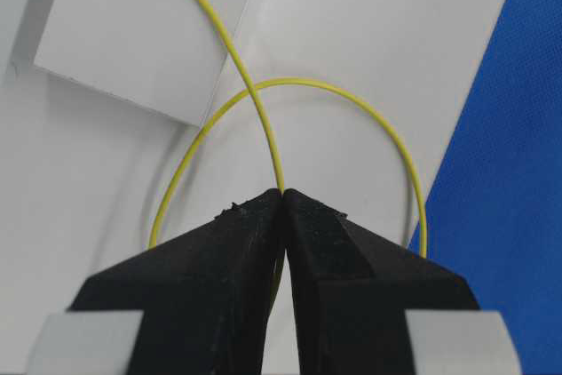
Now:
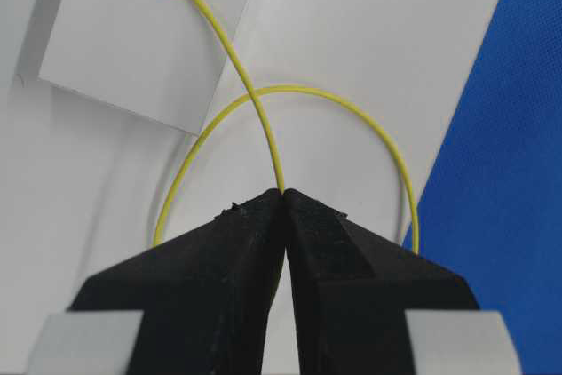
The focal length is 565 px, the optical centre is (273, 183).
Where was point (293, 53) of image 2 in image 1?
[298, 46]
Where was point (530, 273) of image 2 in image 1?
[539, 276]
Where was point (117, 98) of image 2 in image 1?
[117, 87]
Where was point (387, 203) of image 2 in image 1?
[393, 202]
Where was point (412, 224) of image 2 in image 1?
[419, 223]
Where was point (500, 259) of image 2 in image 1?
[508, 262]
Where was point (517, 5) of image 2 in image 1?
[524, 2]
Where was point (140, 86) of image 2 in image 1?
[141, 75]
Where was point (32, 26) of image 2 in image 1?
[28, 13]
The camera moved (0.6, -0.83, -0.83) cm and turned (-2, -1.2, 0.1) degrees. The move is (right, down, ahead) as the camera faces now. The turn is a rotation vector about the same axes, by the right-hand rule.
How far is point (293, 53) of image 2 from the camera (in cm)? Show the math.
In image 1: (298, 46)
Lens distortion: small
With the camera's turn undone = (298, 46) rotated by (2, 1.2, -0.1) degrees = (310, 25)
Parallax in y = 25 - 53 = -28 px
Pixels from centre = 25 - 183 = -158 px
Depth = (focal length * move down - pixels from centre * move ahead) / parallax = (565 * (-0.83) - (-158) * (-0.83)) / (-28) = (-468.95 - 131.14) / (-28) = -600.09 / (-28) = 21.4 cm
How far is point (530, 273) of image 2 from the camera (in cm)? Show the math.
In image 1: (539, 276)
Lens distortion: small
With the camera's turn undone = (539, 276) rotated by (2, 1.2, -0.1) degrees = (552, 256)
Parallax in x = 552 - 530 = 22 px
Pixels from centre = 552 - 273 = 279 px
Depth = (focal length * move right - pixels from centre * move ahead) / parallax = (565 * 0.6 - 279 * (-0.83)) / 22 = (339 - (-231.57)) / 22 = 570.57 / 22 = 25.9 cm
